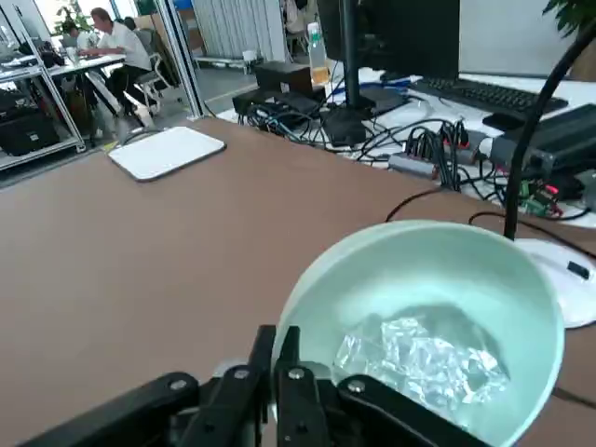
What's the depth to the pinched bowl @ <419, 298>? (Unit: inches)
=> Roughly 7.4 in from the viewpoint.
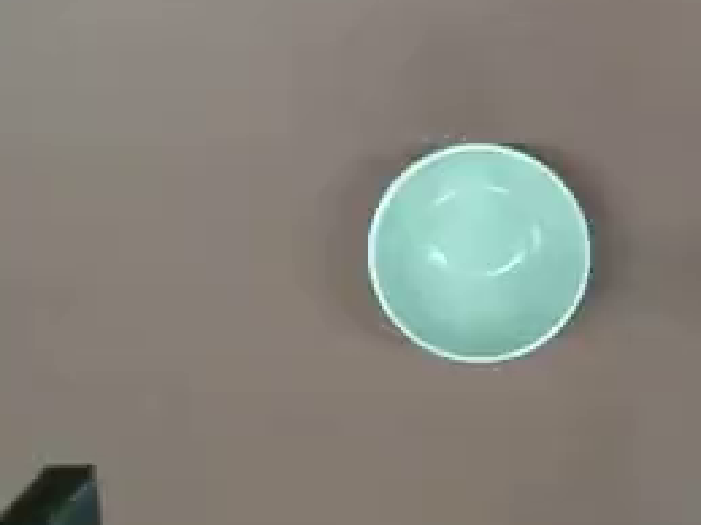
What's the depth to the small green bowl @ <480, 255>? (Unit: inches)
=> Roughly 24.1 in from the viewpoint.
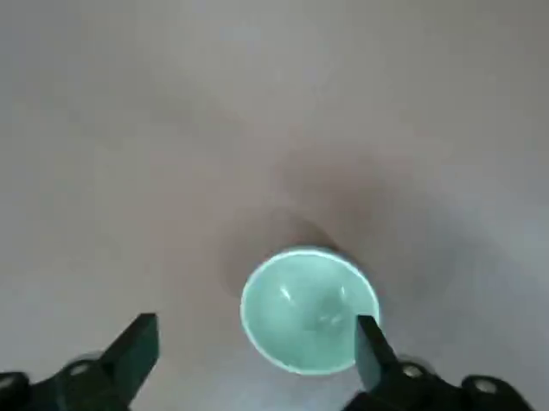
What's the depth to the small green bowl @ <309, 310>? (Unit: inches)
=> Roughly 13.7 in from the viewpoint.
